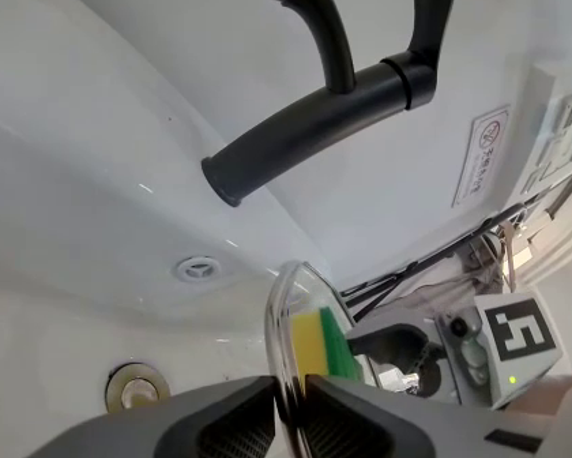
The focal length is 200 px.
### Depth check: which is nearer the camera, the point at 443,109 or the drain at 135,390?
The drain at 135,390.

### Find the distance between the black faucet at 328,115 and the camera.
Around 13.1 cm.

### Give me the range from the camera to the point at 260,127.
Around 14.1 cm.

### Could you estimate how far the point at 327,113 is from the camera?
Around 13.1 cm.

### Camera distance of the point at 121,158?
Around 8.0 cm.

